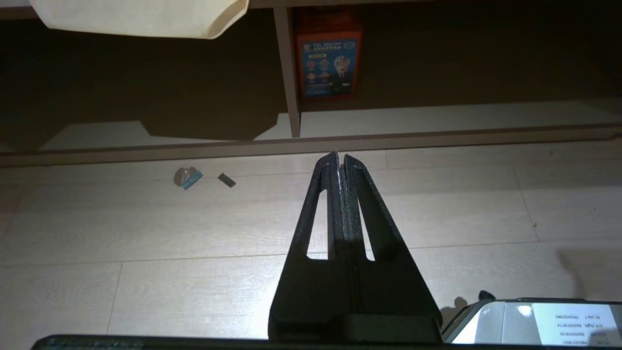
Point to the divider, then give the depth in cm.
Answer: (287, 73), 56 centimeters
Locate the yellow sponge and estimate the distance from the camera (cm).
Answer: not in this picture
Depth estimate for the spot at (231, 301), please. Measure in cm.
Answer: 66
